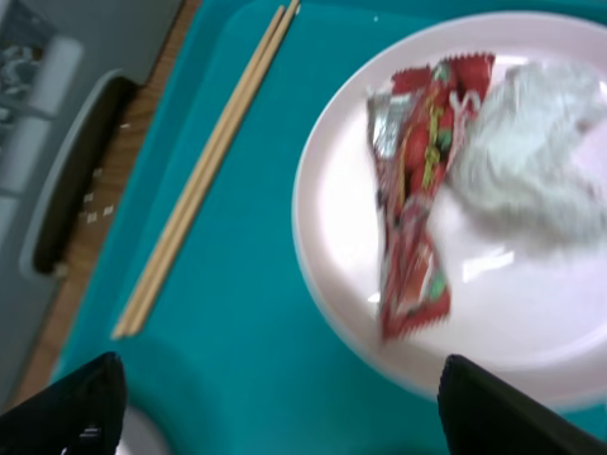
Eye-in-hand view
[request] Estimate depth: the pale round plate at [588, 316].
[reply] 7.3 in
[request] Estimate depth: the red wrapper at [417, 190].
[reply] 7.6 in
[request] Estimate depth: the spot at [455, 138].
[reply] 7.8 in
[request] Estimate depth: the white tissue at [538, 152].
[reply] 7.9 in
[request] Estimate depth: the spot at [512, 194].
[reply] 7.9 in
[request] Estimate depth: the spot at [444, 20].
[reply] 9.1 in
